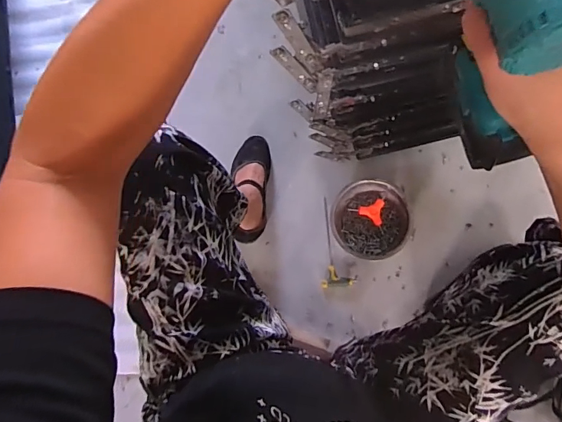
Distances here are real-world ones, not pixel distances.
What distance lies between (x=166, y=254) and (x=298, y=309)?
509 millimetres

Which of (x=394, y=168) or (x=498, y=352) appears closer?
(x=498, y=352)

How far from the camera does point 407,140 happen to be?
944mm

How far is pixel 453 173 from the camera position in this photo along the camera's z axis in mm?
978

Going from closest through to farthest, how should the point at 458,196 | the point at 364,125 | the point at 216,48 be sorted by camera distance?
the point at 364,125, the point at 458,196, the point at 216,48

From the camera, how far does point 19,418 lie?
193mm

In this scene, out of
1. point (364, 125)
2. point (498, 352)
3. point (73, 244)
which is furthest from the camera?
point (364, 125)

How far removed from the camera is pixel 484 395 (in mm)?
469

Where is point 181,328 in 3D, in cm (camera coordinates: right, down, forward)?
(-12.5, 14.8, 54.4)

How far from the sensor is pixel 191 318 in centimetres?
55.1

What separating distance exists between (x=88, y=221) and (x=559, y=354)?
0.48 meters

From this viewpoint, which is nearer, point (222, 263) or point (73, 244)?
point (73, 244)

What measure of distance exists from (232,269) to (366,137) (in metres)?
0.43

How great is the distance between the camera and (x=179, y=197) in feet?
1.72

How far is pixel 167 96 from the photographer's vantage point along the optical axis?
10.80 inches

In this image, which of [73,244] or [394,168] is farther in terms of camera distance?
[394,168]

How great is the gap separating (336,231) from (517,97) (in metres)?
0.71

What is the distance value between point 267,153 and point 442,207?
0.43m

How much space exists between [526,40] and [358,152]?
29.43 inches

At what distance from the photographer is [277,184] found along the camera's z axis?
1030 millimetres

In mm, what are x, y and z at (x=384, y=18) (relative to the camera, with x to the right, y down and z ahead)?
(120, -222, 484)

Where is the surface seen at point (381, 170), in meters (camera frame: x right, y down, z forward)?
(0.245, -0.099, 1.026)

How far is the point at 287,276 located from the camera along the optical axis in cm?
99.0
